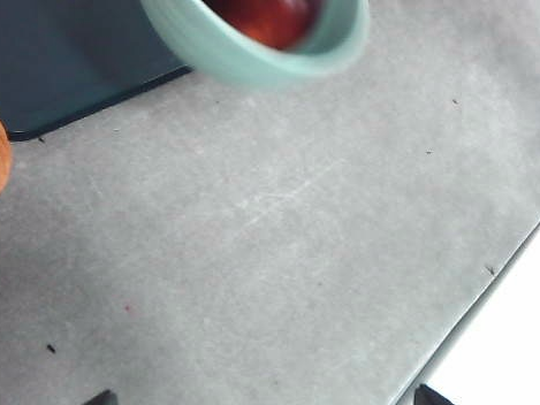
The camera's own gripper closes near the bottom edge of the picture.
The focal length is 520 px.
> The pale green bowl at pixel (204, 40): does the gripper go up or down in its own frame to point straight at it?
up
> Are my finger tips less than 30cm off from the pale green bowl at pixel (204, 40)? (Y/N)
Y
